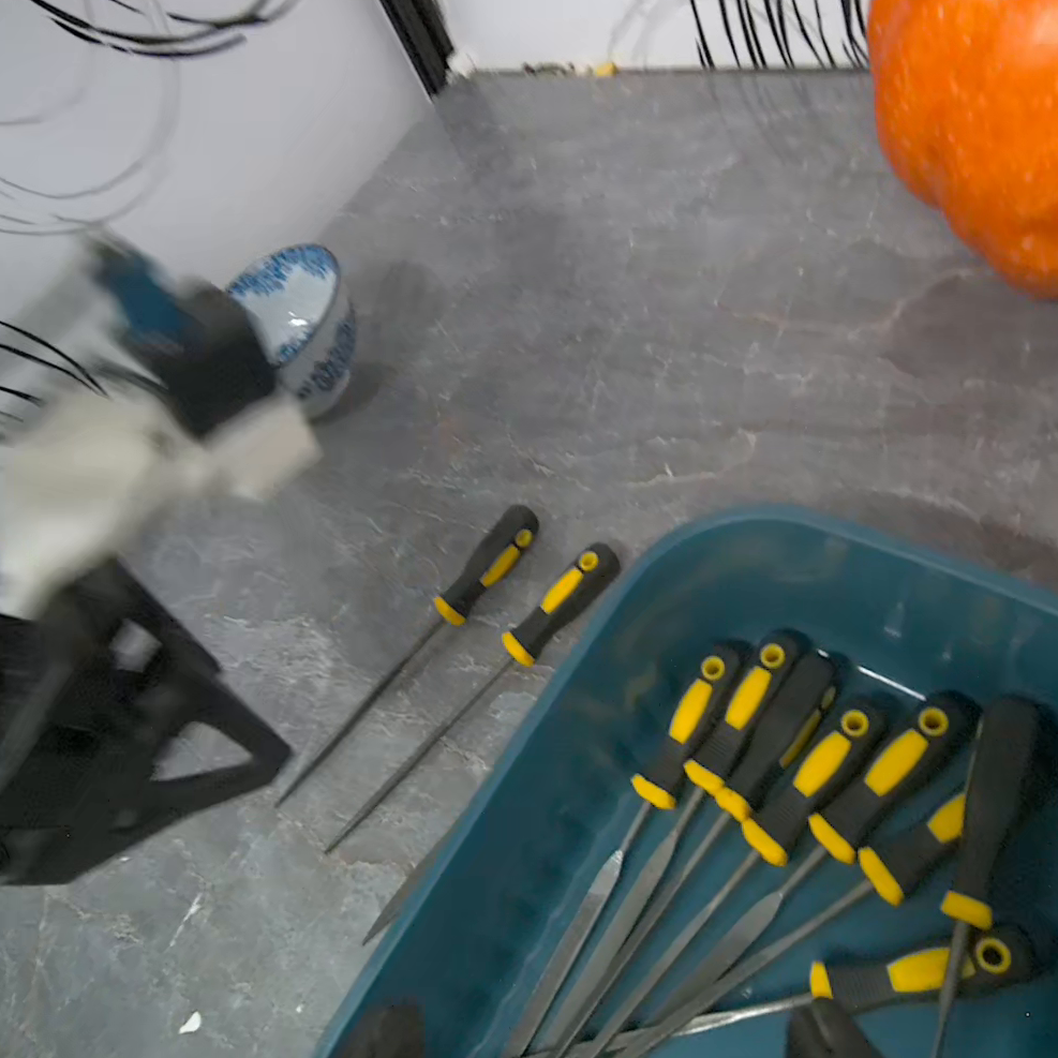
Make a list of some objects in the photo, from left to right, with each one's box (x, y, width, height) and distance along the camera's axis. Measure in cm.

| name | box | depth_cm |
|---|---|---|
| yellow black handled file | [433, 504, 106, 122] | 33.6 |
| yellow black handled file | [503, 542, 118, 125] | 31.4 |
| yellow black handled file | [632, 642, 116, 167] | 26.1 |
| yellow black handled file | [685, 629, 126, 163] | 26.5 |
| yellow black handled file | [712, 652, 128, 170] | 24.8 |
| yellow black handled file | [743, 695, 155, 171] | 24.2 |
| yellow black handled file | [809, 691, 169, 173] | 23.1 |
| yellow black handled file | [809, 923, 241, 91] | 19.7 |
| yellow black handled file | [858, 791, 108, 115] | 21.8 |
| yellow black handled file | [941, 695, 109, 235] | 20.8 |

